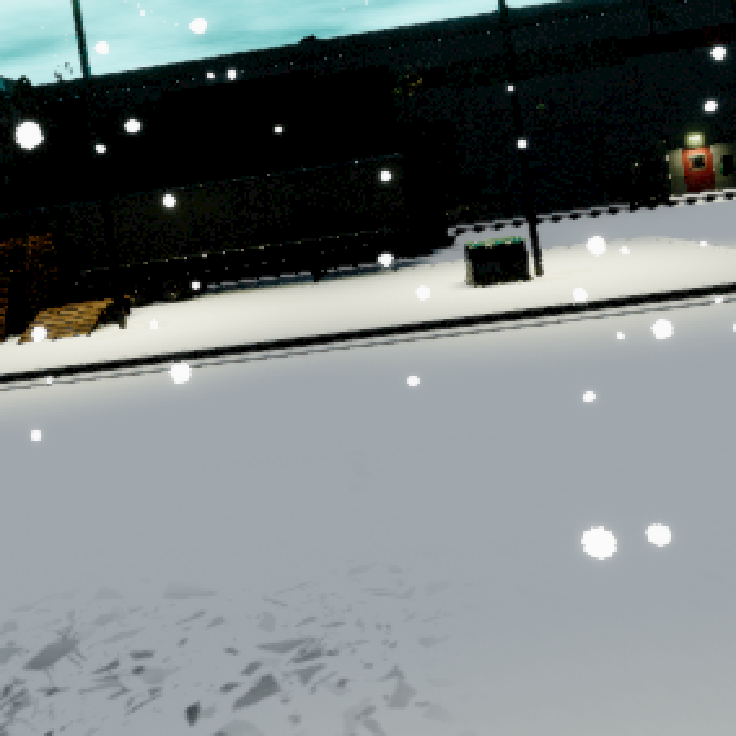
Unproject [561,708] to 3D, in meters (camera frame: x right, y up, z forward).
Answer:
(1.04, -1.83, 5.21)

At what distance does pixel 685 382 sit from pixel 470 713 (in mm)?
7168

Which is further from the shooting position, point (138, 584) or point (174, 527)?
point (174, 527)

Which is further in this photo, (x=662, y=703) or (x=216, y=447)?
(x=216, y=447)

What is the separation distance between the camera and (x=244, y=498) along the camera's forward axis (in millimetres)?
8992

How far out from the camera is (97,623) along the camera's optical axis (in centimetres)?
675

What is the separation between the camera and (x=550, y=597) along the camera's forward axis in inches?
252

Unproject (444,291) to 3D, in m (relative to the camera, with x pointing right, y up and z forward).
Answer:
(1.79, 1.97, 20.39)

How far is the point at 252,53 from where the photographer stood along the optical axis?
41.9 meters

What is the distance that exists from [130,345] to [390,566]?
12.6 m

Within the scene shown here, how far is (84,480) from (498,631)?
19.8ft

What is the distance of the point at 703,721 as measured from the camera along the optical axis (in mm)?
5002

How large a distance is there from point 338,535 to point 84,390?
9.33 metres

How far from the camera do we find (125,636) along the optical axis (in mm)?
6490

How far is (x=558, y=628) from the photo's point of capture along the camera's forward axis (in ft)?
19.8

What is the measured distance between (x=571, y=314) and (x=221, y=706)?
12261mm

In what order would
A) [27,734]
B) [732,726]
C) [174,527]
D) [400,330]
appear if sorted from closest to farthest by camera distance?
1. [732,726]
2. [27,734]
3. [174,527]
4. [400,330]

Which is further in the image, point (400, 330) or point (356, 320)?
point (356, 320)

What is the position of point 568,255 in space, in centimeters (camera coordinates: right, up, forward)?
(571, 340, 2439)

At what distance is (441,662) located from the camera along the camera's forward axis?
5.77m

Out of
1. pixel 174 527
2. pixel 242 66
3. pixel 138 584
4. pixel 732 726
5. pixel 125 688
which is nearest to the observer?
pixel 732 726

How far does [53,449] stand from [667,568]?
330 inches

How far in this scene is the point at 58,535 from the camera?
8606 millimetres
